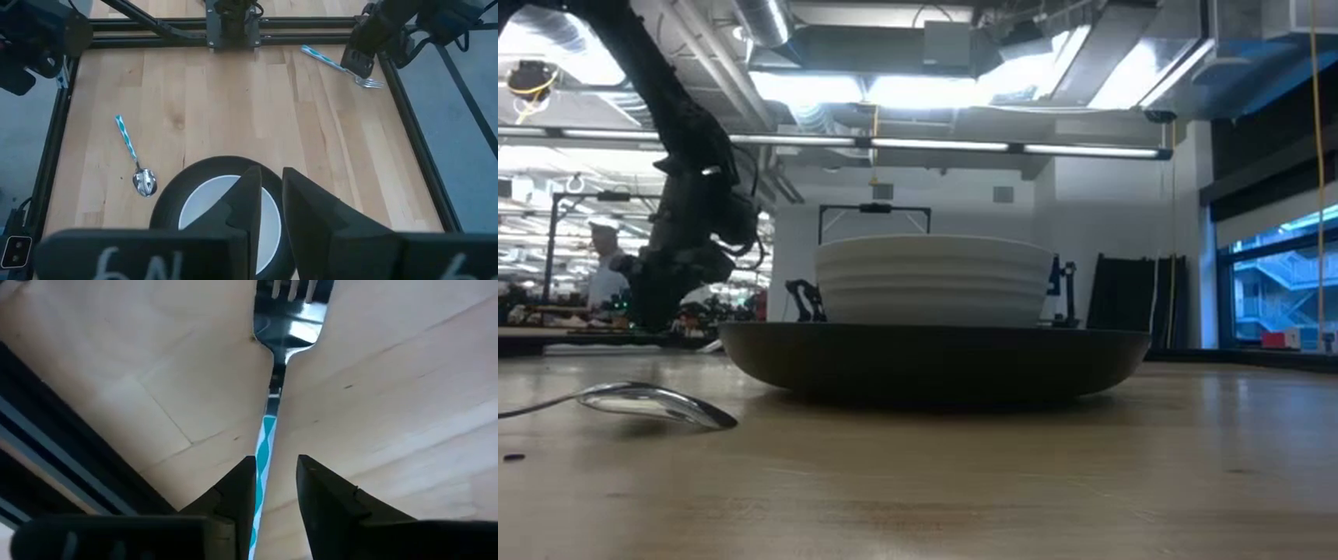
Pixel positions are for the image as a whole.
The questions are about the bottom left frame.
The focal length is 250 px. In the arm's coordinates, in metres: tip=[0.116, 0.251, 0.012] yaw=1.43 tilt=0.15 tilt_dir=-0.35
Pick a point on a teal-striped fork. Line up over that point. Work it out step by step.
Teal-striped fork: at (274, 397)
Where the gripper would land: (272, 437)
Gap right in the picture ≈ 0.000 m
Gap up in the picture ≈ 0.022 m
Picture right, in the arm's axes = (cos(yaw), sin(yaw)) = (cos(1.43), sin(1.43)) = (0.140, 0.990)
Picture up, in the arm's axes = (-sin(yaw), cos(yaw)) = (-0.990, 0.140)
Move = gap right × picture right + gap up × picture up = 0.000 × (0.140, 0.990) + 0.022 × (-0.990, 0.140) = (-0.022, 0.003) m
Target = tip + move = (0.116, 0.251) + (-0.022, 0.003) = (0.094, 0.254) m
Length of the move = √((-0.022)² + 0.003²) = 0.022 m
Lined up already (within 0.02 m)? 0.022 ≥ 0.02, so no
